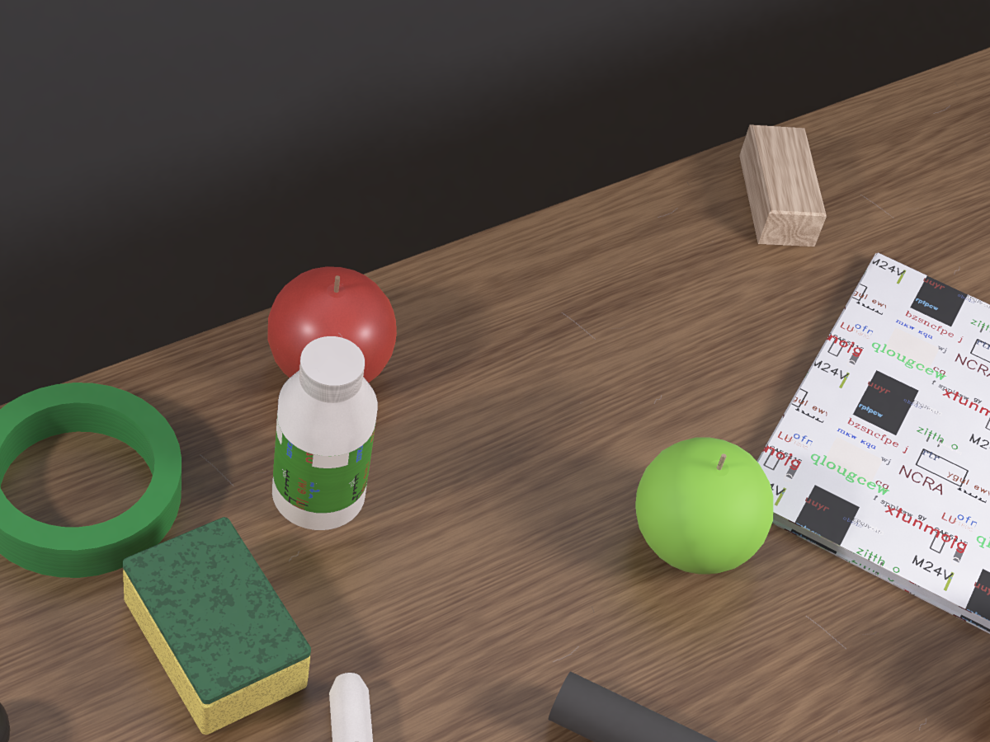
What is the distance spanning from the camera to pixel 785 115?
5.593 ft

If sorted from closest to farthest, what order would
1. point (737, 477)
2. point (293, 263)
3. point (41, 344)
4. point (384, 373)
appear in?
point (737, 477) → point (384, 373) → point (41, 344) → point (293, 263)

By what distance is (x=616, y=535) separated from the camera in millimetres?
936

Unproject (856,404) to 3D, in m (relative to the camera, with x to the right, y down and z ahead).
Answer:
(0.201, 0.019, 1.004)

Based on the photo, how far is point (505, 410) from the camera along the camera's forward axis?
3.211ft

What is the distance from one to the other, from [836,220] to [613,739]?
407 mm

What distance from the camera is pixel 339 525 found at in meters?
0.915

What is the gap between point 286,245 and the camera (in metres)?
1.429

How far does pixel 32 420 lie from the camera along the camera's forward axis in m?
0.908

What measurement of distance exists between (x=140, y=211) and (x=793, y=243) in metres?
0.488

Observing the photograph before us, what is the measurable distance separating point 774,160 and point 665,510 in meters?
0.295

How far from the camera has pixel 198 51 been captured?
48.14 inches

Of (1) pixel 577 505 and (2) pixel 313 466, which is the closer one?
(2) pixel 313 466

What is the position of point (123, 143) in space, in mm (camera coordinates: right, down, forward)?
(-256, -157, 1246)

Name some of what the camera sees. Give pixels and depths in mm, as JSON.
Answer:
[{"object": "block", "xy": [782, 185], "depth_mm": 1080}]

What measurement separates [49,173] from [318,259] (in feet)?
0.945

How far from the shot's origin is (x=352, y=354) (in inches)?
33.55
